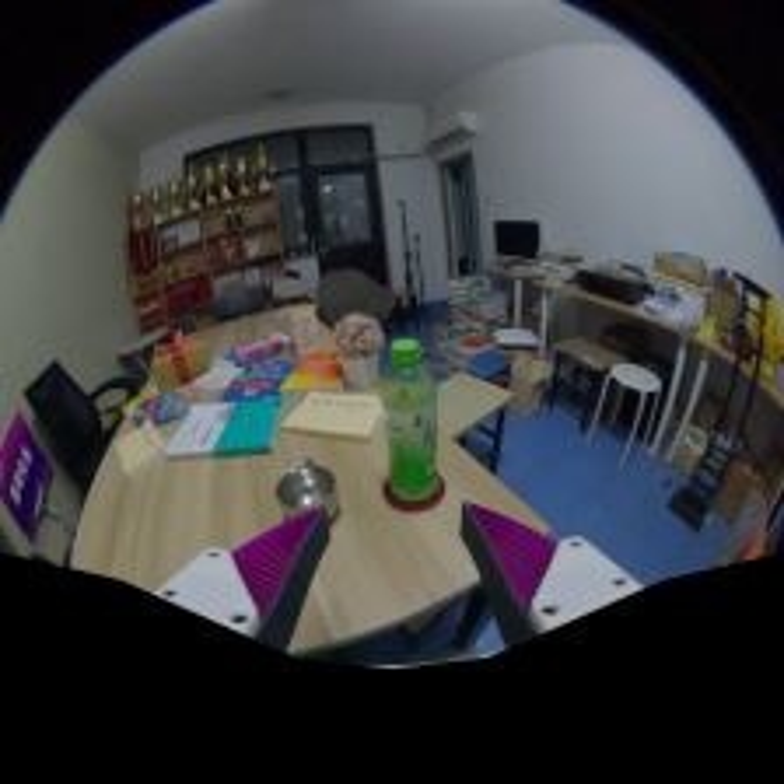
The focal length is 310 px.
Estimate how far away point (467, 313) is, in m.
2.320
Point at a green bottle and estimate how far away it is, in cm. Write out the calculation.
Position in the image: (411, 418)
Opposite edges: (386, 420), (435, 420)
Size in the image = 435 − 386 = 49 px
Physical size ≈ 5.3 cm
Distance = focal length × physical size / size in the image = 310 × 5.3 / 49 = 33.5 cm
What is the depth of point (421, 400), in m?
0.318
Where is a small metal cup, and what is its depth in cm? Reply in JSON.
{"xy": [306, 495], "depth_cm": 36.9}
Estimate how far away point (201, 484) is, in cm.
44.2
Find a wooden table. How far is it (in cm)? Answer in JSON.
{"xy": [211, 509], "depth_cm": 39.0}
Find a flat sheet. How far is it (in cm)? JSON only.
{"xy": [334, 414], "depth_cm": 58.9}
